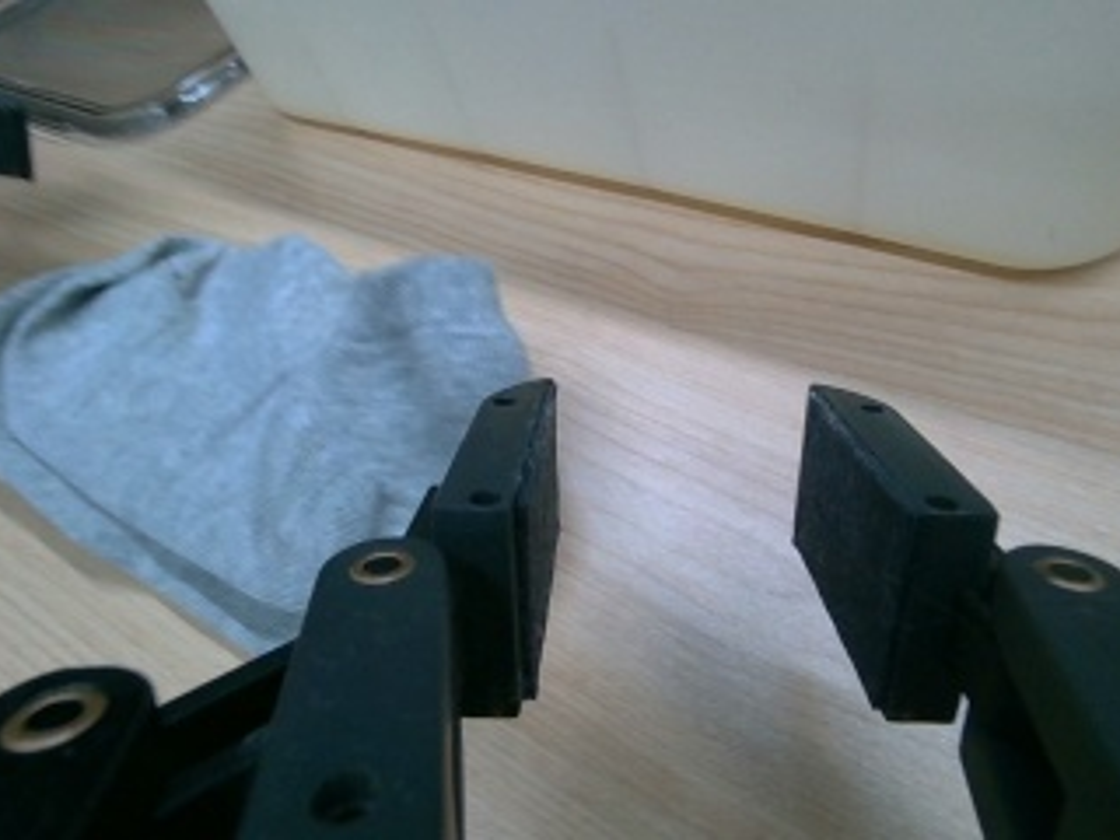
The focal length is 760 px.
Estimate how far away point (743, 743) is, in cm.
11.7
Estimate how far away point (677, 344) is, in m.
0.171
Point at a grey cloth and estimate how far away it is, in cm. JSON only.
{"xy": [215, 393], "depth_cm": 17.5}
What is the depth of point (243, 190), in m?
0.247
